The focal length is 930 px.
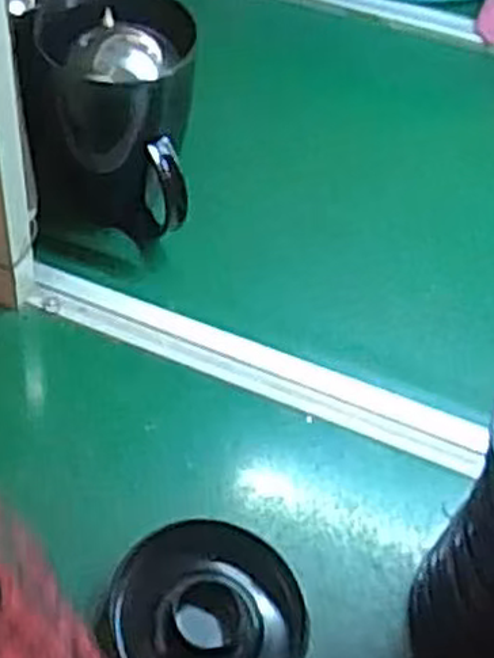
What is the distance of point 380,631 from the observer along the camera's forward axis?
63.2cm

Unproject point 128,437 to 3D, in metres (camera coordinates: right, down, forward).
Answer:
(-0.090, 0.081, 0.705)

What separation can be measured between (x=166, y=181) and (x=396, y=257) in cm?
23.8

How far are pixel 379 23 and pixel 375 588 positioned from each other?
0.683m

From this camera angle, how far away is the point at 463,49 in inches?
41.65

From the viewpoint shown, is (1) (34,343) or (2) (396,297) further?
(2) (396,297)

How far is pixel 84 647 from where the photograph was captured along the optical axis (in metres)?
0.308

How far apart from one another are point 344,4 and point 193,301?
50.4cm

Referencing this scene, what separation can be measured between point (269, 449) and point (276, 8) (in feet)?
1.999

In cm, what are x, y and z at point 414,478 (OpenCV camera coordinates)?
(11.9, 10.6, 70.3)

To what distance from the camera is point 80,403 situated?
71.9 centimetres

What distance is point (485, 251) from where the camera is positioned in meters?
0.872

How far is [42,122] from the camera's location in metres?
0.805

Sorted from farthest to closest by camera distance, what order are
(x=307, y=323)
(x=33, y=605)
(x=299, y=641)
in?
(x=307, y=323) → (x=299, y=641) → (x=33, y=605)

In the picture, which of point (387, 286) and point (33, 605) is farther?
point (387, 286)

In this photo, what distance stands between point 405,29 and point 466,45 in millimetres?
72

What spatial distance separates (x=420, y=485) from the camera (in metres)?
0.698

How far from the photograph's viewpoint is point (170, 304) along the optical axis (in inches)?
30.56

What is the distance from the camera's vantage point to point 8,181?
665 mm

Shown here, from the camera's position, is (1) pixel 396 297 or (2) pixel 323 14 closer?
(1) pixel 396 297

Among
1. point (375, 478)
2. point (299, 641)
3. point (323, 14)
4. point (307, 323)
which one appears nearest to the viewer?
point (299, 641)

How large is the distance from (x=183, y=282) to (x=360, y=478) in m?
0.221

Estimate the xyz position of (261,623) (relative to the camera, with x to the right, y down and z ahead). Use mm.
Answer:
(7, 185, 616)
